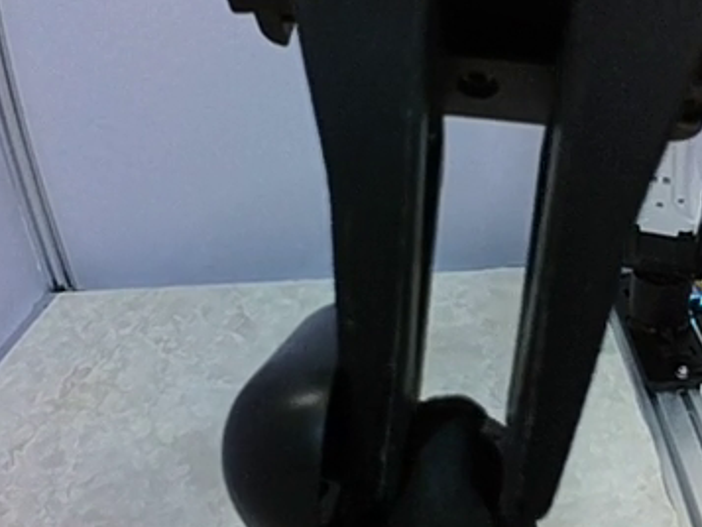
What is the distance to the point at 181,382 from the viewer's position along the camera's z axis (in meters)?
0.662

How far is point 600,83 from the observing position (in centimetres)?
6.2

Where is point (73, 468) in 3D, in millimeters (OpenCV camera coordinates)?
(-258, 186, 563)

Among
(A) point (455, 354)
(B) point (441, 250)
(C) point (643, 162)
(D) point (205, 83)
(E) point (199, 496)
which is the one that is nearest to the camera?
(C) point (643, 162)

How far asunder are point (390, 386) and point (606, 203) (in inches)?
1.13

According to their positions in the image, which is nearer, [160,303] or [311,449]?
[311,449]

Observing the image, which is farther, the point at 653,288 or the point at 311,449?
the point at 653,288

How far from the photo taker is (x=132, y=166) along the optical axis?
33.39 inches

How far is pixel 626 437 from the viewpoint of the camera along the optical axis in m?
0.502

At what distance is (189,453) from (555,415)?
0.550 meters

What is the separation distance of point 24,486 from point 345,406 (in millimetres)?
595

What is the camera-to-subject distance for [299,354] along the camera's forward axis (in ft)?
0.241

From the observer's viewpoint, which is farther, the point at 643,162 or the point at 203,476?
the point at 203,476

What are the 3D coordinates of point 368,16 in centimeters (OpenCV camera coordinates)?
(0.1, -2.6, 6.7)

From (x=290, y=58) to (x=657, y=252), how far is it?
1.511ft

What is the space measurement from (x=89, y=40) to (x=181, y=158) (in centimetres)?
19.6

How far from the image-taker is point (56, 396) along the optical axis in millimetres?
664

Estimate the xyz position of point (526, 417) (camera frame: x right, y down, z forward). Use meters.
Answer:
(0.018, 0.016, 0.065)

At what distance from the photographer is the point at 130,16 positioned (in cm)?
75.4

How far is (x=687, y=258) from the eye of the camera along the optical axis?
0.535 m

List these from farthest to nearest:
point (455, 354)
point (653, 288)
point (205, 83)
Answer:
point (205, 83) > point (455, 354) > point (653, 288)

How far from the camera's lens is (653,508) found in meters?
0.433

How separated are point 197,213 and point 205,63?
7.80 inches
